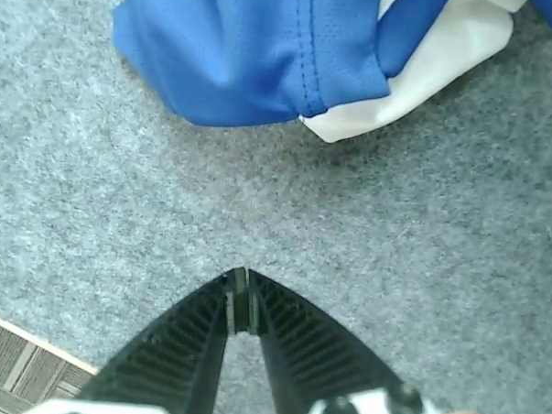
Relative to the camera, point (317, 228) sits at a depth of 18.6 cm.
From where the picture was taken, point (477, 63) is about 14.6 cm away.
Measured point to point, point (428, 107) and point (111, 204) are 14.1 cm apart.
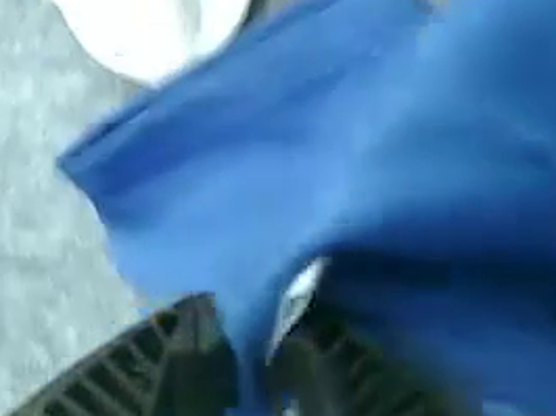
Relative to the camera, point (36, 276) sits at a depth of 28.7 cm.
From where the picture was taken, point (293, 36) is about 23.8 cm away.
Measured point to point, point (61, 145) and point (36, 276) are 4.1 cm apart.
